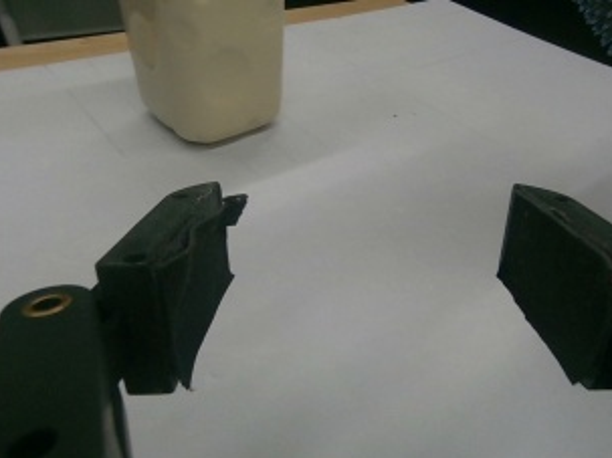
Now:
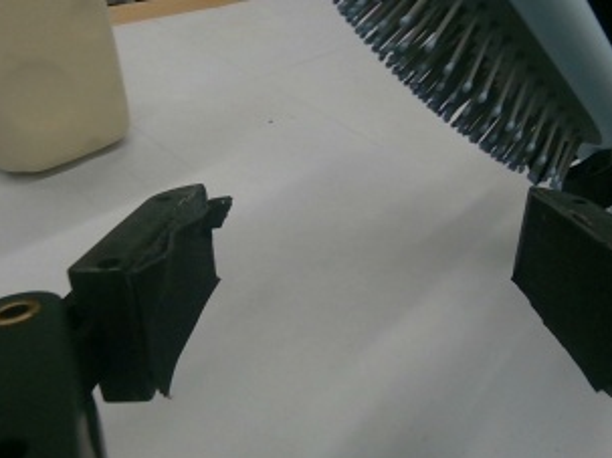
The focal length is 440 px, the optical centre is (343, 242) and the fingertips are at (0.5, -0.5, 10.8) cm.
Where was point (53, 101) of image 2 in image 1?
[234, 83]
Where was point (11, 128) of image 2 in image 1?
[201, 102]
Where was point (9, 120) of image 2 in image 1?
[202, 95]
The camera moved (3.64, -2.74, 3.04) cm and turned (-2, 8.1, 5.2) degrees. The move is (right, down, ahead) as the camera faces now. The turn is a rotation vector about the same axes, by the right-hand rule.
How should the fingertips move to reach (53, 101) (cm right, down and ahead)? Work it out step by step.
Same point in image 1: (234, 83)
Lens distortion: small
Corrected for the turn = (234, 83) rotated by (2, -8.1, -5.2) degrees = (147, 71)
Shift in x = 147 - 53 = 94 px
Pixels from centre = 147 - 343 = -196 px
Depth = (focal length × move right - pixels from centre × move ahead) / shift = (440 × 3.64 - (-196) × 3.04) / 94 = (1601.6 - (-595.84)) / 94 = 2197.44 / 94 = 23.4 cm
Right of the camera ≈ -15.6 cm
Down from the camera ≈ -7.6 cm
Offset = (right, down, depth) - fingertips = (-15.6, -7.6, 23.4) - (0.5, -0.5, 10.8) = (-16.1, -7.1, 12.6) cm
Between the fingers? no
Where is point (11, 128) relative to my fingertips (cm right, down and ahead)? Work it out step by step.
Same point in image 1: (201, 102)
Lens distortion: small
Corrected for the turn = (201, 102) rotated by (2, -8.1, -5.2) degrees = (112, 93)
Shift in x = 112 - 11 = 101 px
Pixels from centre = 112 - 343 = -231 px
Depth = (focal length × move right - pixels from centre × move ahead) / shift = (440 × 3.64 - (-231) × 3.04) / 101 = (1601.6 - (-702.24)) / 101 = 2303.84 / 101 = 22.8 cm
Right of the camera ≈ -17.5 cm
Down from the camera ≈ -6.0 cm
Offset = (right, down, depth) - fingertips = (-17.5, -6.0, 22.8) - (0.5, -0.5, 10.8) = (-18.0, -5.5, 12.0) cm
Between the fingers? no
